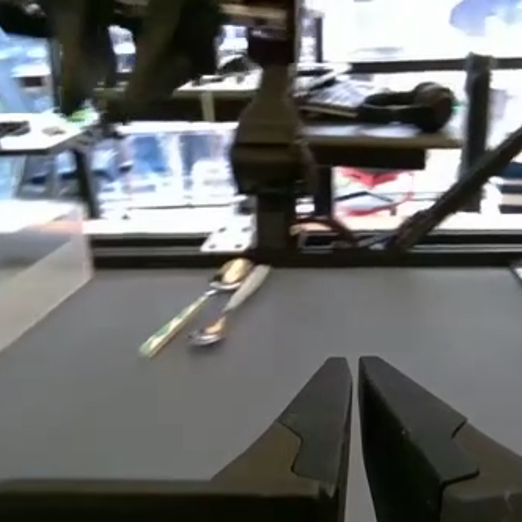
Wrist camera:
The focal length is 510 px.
Input: Range to the shiny spoon at pixel [230, 275]?
[1] 53.8 cm
[2] 30.5 cm
Output: 1
Input: Check whether the silver spoon at pixel [209, 335] lies right of the TCP.
[1] Yes
[2] No
Output: 2
Input: Estimate the left/right move needed to align the gripper with the shiny spoon at pixel [230, 275].
[1] 8.9 cm left
[2] 8.9 cm right
Output: 1
Input: How far does the arm still need to advance before the fingertips are even with the silver spoon at pixel [209, 335]?
[1] 50.1 cm
[2] 31.2 cm
[3] 19.4 cm
[4] 12.0 cm
Output: 2
